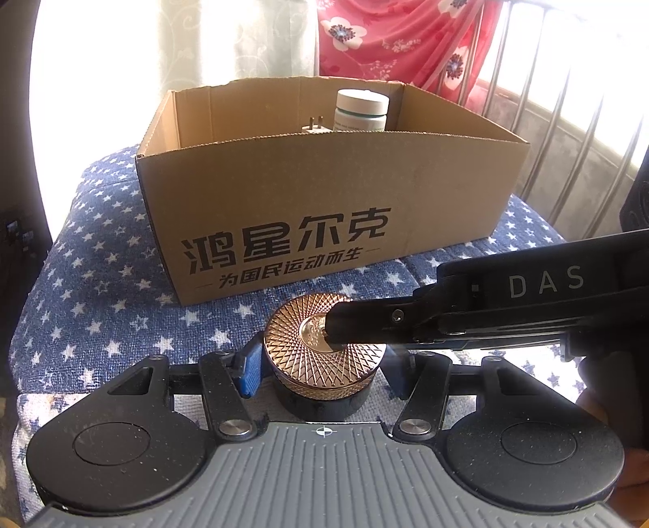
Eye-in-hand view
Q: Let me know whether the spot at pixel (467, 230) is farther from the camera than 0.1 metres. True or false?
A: true
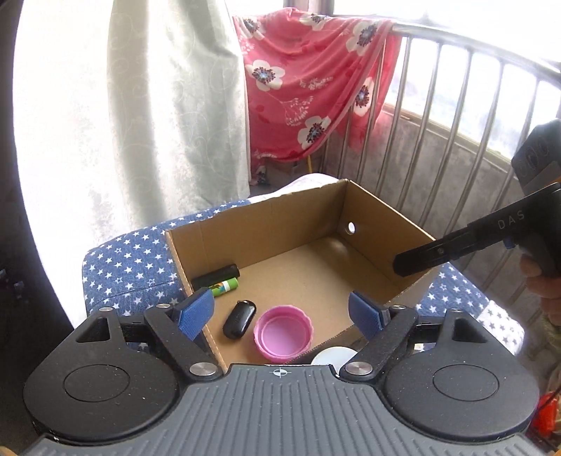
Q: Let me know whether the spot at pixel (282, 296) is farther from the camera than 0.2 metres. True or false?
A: true
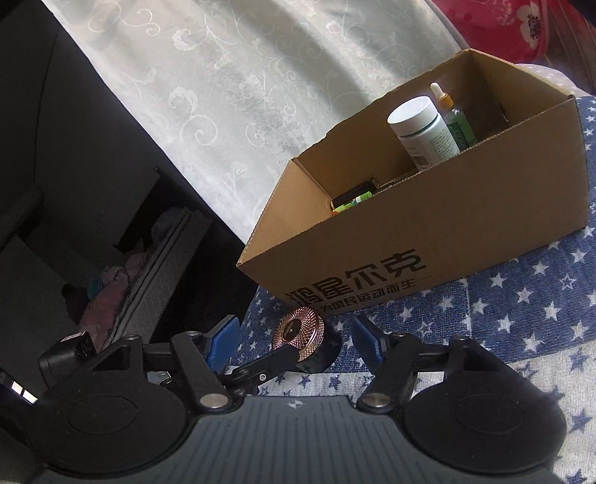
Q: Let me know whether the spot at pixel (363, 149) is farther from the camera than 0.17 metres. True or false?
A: true
